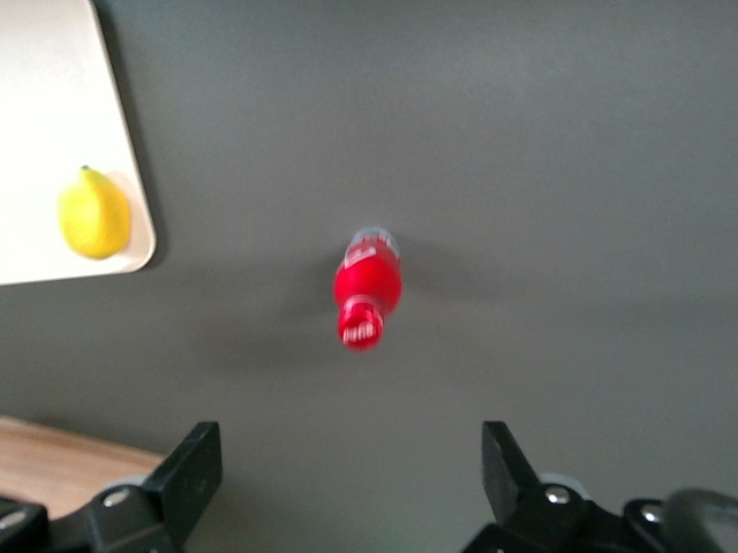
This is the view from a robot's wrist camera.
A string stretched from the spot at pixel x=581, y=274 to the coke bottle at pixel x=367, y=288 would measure 0.24 m.
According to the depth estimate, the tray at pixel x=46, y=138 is 0.40 m from the camera.
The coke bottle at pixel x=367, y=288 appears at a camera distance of 0.29 m.
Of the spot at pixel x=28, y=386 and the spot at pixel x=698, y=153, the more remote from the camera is the spot at pixel x=28, y=386.
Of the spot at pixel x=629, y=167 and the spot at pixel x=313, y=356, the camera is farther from the spot at pixel x=313, y=356.
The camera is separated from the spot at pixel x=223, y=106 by 0.39 m.
